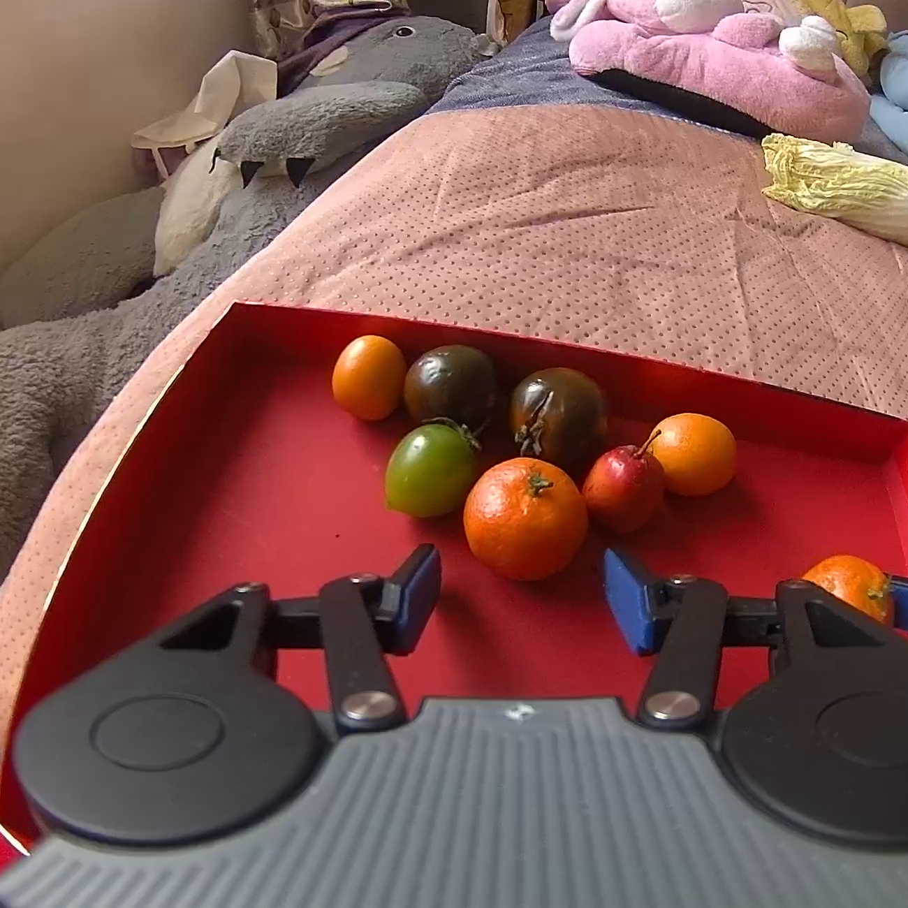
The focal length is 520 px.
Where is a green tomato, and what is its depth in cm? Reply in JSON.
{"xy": [429, 470], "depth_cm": 16.9}
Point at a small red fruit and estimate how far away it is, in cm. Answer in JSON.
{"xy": [623, 487], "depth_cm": 17.3}
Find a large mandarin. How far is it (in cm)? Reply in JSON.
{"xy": [525, 517], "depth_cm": 15.5}
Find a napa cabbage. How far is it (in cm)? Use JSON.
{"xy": [860, 191], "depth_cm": 34.7}
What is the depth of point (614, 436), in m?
0.217
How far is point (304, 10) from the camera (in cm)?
91.9
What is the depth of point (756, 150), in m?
0.431
